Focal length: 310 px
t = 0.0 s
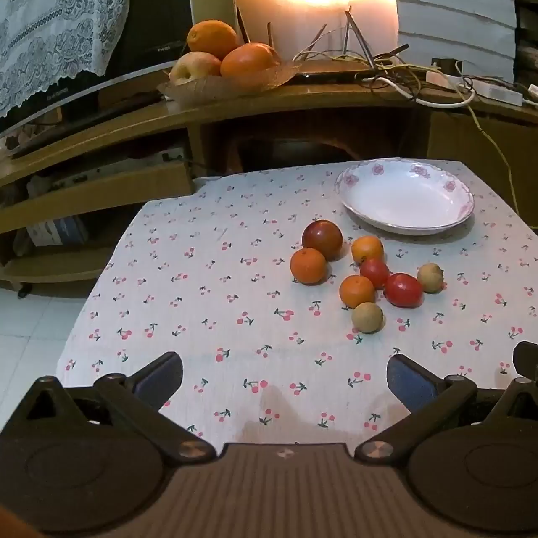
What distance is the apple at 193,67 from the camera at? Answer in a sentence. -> It's 37.2 cm away.
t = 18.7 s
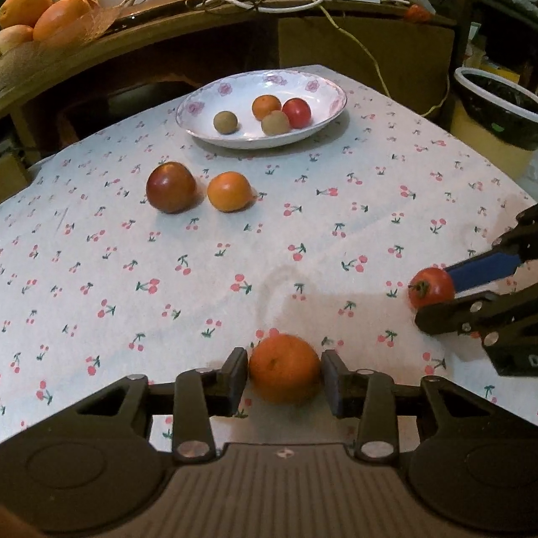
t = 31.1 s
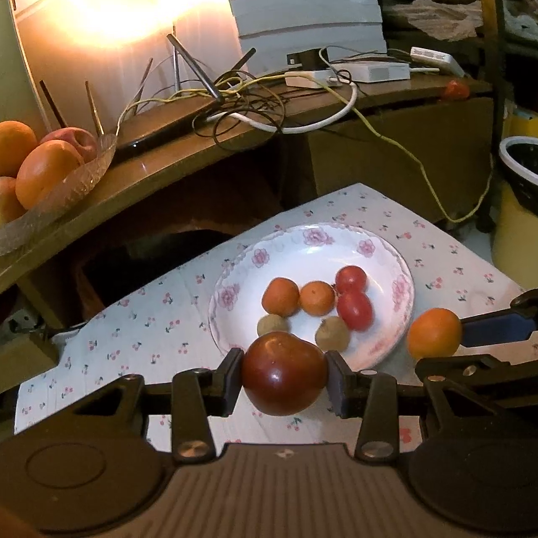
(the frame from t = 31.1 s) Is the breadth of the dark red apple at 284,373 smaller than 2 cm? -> No.
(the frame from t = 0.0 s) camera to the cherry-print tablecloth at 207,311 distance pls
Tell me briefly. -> Approximately 29.3 cm.
